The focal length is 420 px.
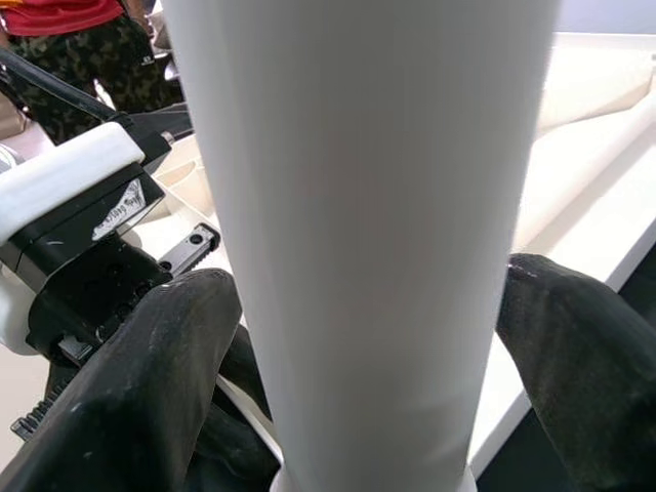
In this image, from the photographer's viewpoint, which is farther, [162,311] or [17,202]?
[17,202]

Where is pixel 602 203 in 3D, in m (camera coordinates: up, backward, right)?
(0.024, -0.273, 0.182)

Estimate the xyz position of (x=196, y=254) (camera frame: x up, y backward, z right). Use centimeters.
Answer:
(-0.6, -17.7, -5.7)

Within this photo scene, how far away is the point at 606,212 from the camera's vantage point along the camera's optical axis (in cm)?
26.6

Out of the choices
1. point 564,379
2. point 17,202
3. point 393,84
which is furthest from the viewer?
point 17,202

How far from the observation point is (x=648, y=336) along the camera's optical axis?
6.1 centimetres

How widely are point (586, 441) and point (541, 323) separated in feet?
0.062

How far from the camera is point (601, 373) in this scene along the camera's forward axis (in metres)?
0.061

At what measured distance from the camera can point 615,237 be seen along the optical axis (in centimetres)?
24.7

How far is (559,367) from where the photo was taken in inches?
2.70

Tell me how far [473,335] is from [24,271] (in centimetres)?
11.4

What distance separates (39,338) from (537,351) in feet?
0.506

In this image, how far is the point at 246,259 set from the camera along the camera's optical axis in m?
0.057

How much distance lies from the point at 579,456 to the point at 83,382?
76mm

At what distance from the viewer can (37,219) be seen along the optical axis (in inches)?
4.11

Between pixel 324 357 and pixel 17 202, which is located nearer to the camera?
pixel 324 357

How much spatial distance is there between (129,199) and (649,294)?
260 millimetres

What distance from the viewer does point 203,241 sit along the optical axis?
7.08 inches

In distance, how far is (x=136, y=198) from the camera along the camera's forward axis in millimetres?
123

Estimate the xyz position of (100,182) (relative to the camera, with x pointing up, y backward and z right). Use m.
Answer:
(0.016, -0.118, -0.065)

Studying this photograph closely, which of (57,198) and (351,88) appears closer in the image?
(351,88)

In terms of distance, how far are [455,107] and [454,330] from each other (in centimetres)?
3.1

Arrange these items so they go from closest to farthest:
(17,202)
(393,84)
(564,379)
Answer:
(393,84), (564,379), (17,202)
